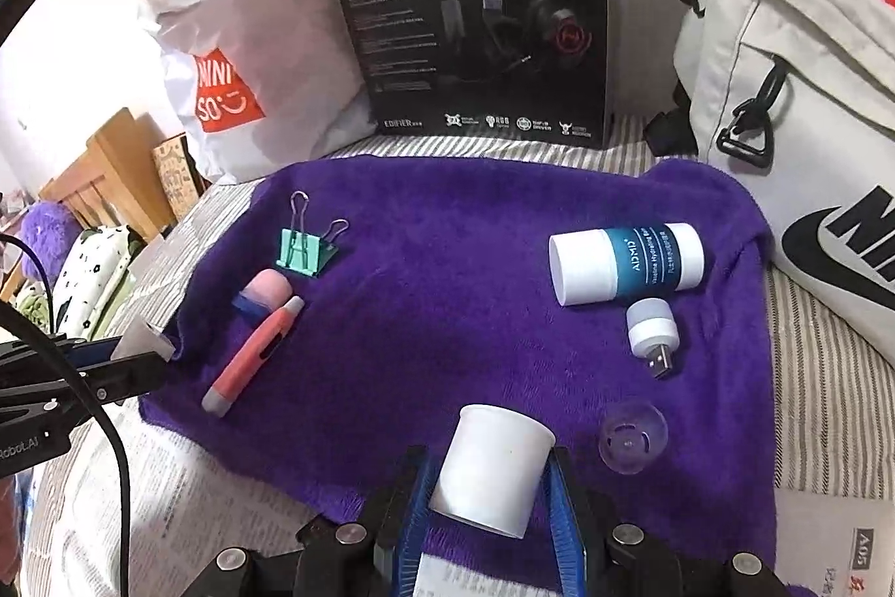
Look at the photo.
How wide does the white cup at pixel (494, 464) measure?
Approximately 2.6cm.

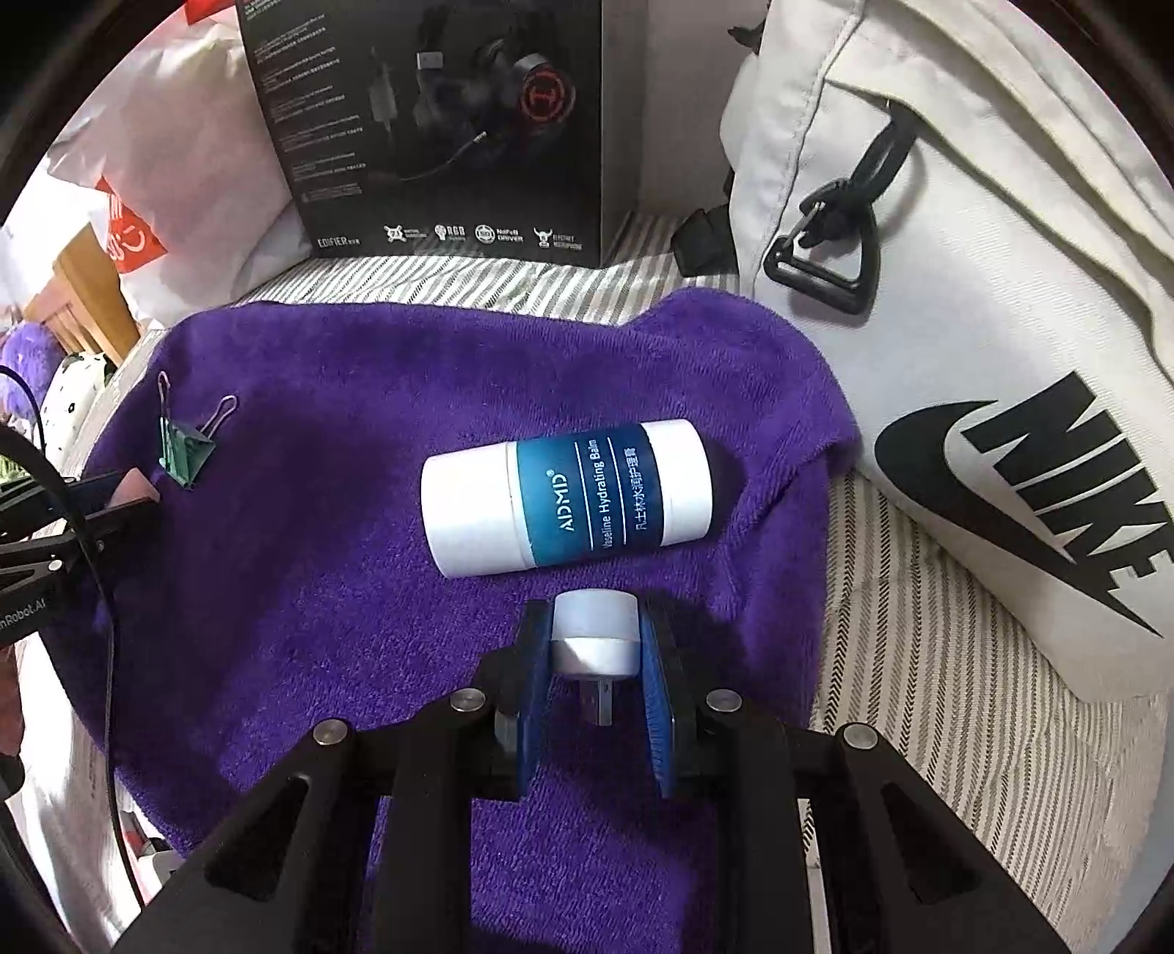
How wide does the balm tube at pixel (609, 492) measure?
Approximately 3.3cm.

